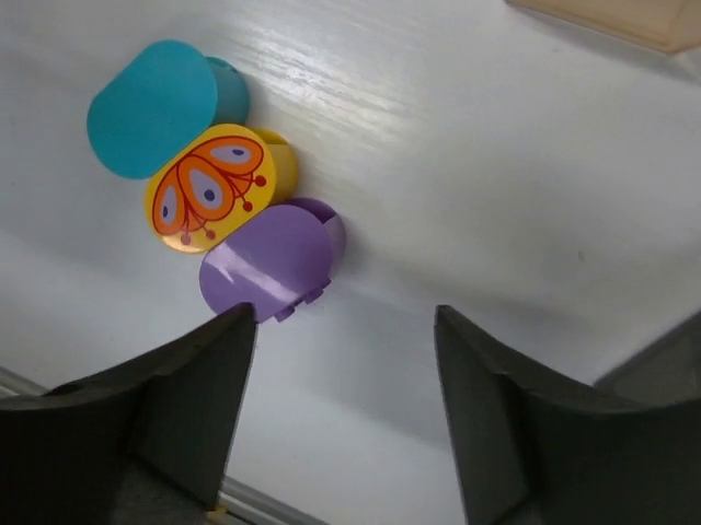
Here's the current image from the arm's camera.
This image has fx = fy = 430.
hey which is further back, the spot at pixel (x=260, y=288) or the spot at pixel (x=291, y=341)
The spot at pixel (x=291, y=341)

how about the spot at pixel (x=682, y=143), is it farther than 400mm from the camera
No

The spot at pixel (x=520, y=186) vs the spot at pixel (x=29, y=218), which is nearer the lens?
The spot at pixel (x=520, y=186)

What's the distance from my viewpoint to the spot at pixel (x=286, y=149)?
187mm

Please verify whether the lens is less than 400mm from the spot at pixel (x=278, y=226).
Yes

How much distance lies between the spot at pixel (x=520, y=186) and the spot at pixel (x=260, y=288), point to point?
119mm

